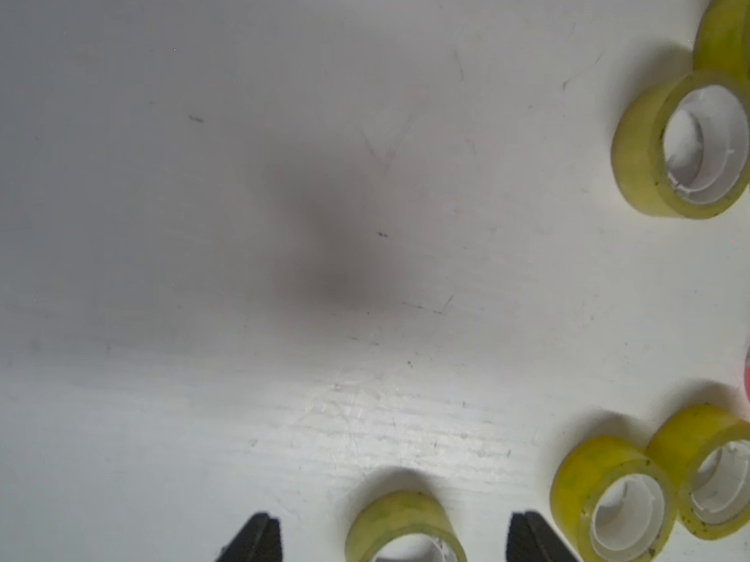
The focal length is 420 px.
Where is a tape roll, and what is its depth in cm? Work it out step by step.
Pixel: (623, 474)
Endpoints: (573, 450), (654, 556)
Size in pixels = √((654 - 573)² + (556 - 450)²) = 133 px
Physical size ≈ 5.0 cm
Depth = focal length × physical size / size in pixels = 420 × 5.0 / 133 = 15.8 cm
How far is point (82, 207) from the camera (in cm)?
12.0
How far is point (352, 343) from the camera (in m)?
0.144
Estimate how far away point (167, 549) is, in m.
0.142
